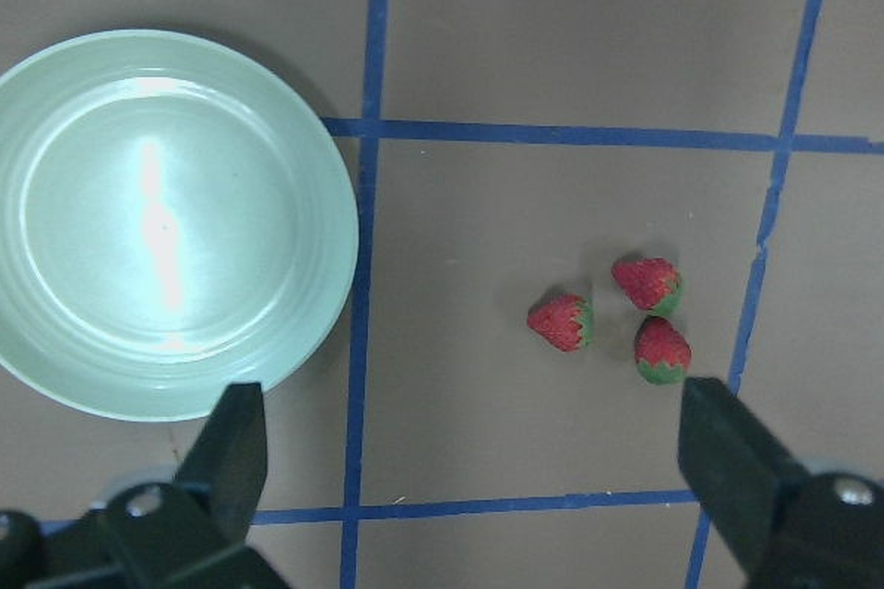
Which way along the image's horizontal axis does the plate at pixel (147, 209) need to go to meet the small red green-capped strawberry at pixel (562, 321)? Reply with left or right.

right

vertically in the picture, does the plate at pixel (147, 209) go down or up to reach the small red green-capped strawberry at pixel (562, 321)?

down

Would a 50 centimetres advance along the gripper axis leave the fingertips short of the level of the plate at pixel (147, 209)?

no

